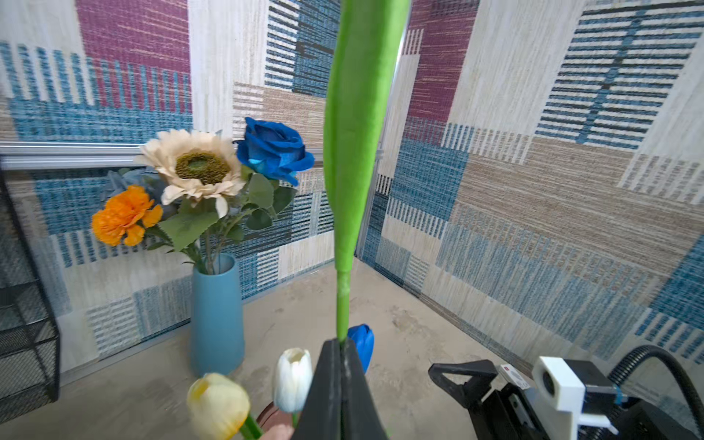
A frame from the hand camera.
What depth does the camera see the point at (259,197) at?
Around 24.6 cm.
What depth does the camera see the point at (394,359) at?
Around 57.6 cm.
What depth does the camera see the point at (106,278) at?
Around 46.4 cm.
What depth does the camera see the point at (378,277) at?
Around 85.8 cm.
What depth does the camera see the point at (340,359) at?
Around 8.0 cm.
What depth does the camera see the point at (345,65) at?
Around 7.0 cm.
